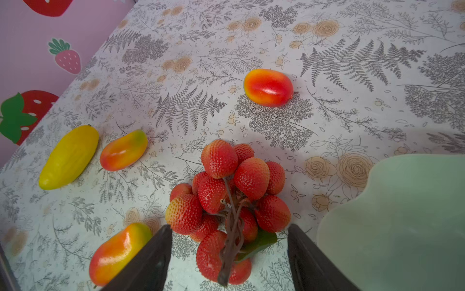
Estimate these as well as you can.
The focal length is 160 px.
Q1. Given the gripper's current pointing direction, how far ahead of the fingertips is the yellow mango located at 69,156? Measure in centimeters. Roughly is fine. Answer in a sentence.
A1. Along the gripper's pointing direction, the yellow mango located at 69,156 lies ahead of the fingertips by 20 centimeters.

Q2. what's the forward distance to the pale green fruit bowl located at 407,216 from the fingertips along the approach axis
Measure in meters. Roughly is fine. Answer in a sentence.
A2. Looking down the gripper's axis, the fingertips are behind the pale green fruit bowl located at 407,216 by 0.04 meters.

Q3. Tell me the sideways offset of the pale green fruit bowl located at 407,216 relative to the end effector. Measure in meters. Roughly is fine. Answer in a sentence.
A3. Lining my fingers up with the pale green fruit bowl located at 407,216 takes a sideways move of 0.17 meters to the right.

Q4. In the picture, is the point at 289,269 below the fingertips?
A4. Yes.

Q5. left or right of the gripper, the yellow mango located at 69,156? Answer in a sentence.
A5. Relative to the end effector, the yellow mango located at 69,156 falls on the left.

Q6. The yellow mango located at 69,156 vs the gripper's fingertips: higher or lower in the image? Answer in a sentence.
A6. In the image, the yellow mango located at 69,156 appears higher than the gripper's fingertips.

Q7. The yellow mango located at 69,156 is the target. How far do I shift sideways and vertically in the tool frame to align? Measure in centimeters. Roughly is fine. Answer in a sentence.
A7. The alignment correction needed for the yellow mango located at 69,156 in the end effector's frame is 29 centimeters to the left and 7 centimeters down.

